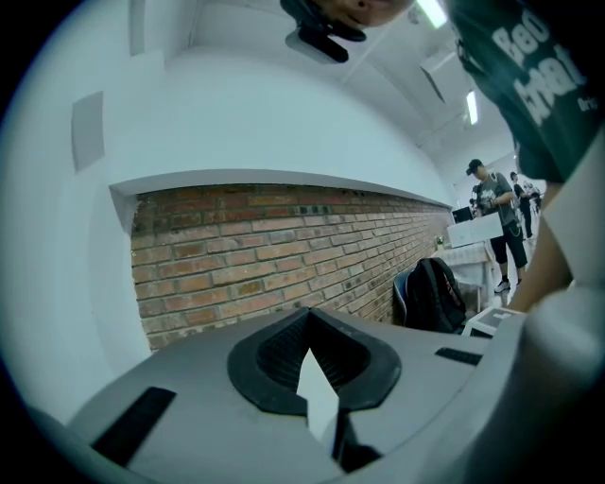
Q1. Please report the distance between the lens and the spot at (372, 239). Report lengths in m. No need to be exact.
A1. 0.88 meters.

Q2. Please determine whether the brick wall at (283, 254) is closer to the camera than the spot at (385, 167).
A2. Yes.

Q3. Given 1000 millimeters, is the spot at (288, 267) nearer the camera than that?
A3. Yes.

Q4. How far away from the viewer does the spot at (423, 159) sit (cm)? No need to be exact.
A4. 211 centimeters.

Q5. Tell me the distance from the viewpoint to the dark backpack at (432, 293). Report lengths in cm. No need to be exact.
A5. 60 centimeters.

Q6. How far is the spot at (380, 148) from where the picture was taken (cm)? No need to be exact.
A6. 105 centimeters.

